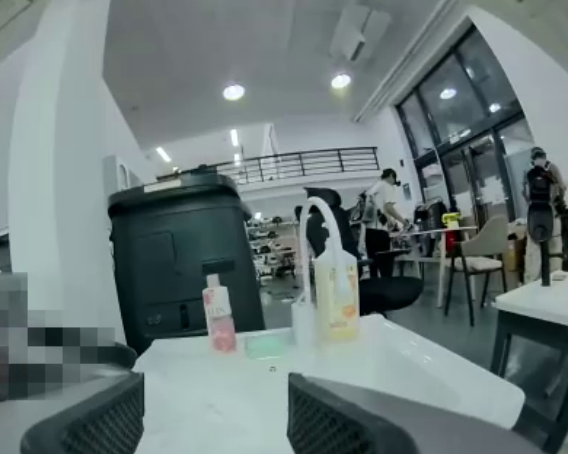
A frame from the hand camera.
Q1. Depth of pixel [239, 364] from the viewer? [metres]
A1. 0.44 m.

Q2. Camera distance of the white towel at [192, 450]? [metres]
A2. 0.17 m.

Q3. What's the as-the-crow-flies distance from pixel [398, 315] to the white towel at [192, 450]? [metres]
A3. 2.27 m.

